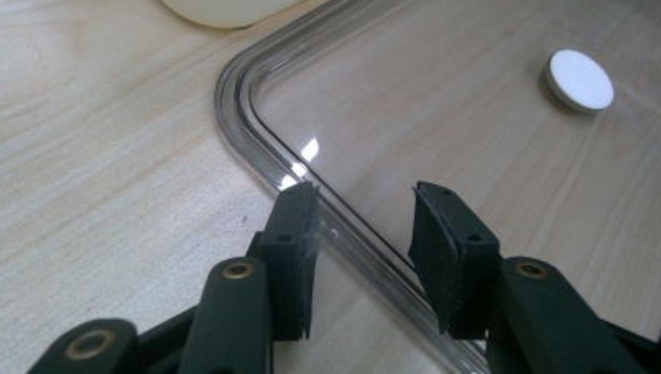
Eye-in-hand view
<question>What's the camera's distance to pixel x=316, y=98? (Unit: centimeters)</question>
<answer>14.0 cm.</answer>
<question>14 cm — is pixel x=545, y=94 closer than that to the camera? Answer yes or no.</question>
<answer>No.</answer>
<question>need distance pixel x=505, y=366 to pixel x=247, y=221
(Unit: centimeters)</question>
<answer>7.8 cm.</answer>
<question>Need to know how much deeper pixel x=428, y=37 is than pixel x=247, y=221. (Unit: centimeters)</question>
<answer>6.4 cm.</answer>
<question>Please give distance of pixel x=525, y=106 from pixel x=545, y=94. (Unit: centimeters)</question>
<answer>1.8 cm.</answer>
